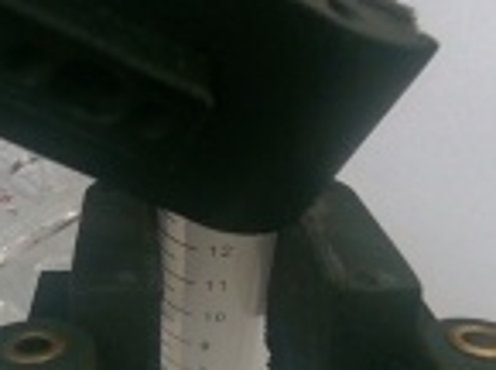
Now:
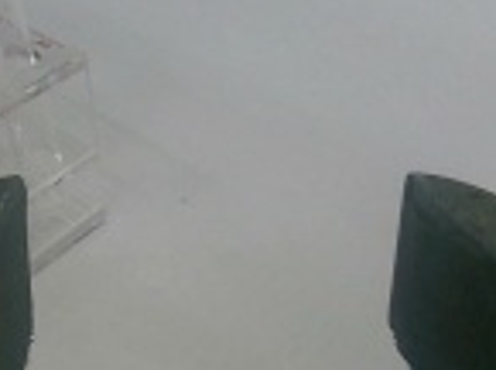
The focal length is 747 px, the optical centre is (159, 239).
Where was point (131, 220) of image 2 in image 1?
hidden
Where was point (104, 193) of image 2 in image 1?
hidden
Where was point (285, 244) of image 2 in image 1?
hidden
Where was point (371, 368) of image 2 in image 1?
out of view
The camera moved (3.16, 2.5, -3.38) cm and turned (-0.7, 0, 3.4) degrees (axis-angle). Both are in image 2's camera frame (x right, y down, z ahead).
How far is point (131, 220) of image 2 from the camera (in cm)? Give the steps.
Same point in image 1: hidden, so can't triangulate
Depth by eye ≈ 27.8 cm
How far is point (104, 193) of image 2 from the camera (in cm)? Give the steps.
Same point in image 1: hidden, so can't triangulate
Depth by eye ≈ 28.9 cm
